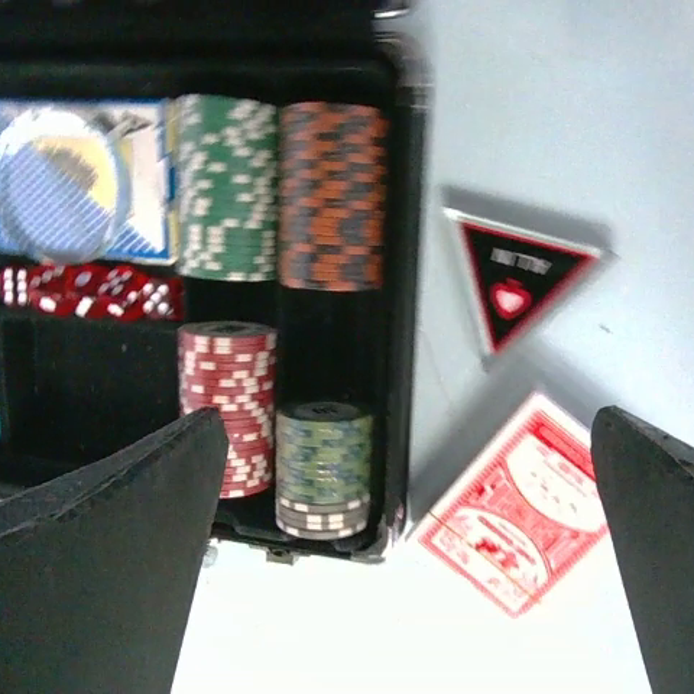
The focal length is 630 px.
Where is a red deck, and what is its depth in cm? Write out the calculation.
Position in the image: (521, 499)
Endpoints: (474, 462), (583, 557)
Size in pixels = sqrt((583 - 474)**2 + (557 - 462)**2) = 145 px
True size ~ 5.8 cm
Depth = focal length * true size / size in pixels = 630 * 5.8 / 145 = 25.2 cm
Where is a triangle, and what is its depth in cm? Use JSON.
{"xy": [515, 276], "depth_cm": 25.2}
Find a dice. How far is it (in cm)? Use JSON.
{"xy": [86, 289], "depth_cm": 27.7}
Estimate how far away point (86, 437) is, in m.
0.306
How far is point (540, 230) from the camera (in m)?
0.252
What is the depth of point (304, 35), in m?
0.221
